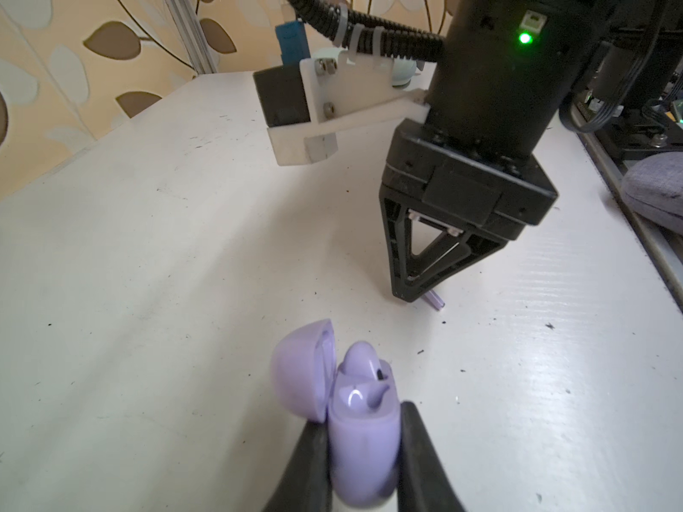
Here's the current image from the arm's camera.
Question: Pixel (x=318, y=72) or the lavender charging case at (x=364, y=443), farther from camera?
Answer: pixel (x=318, y=72)

